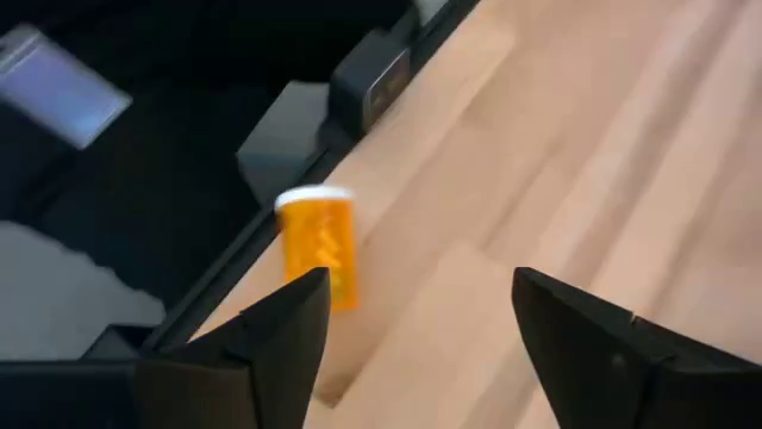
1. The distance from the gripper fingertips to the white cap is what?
About 124 millimeters.
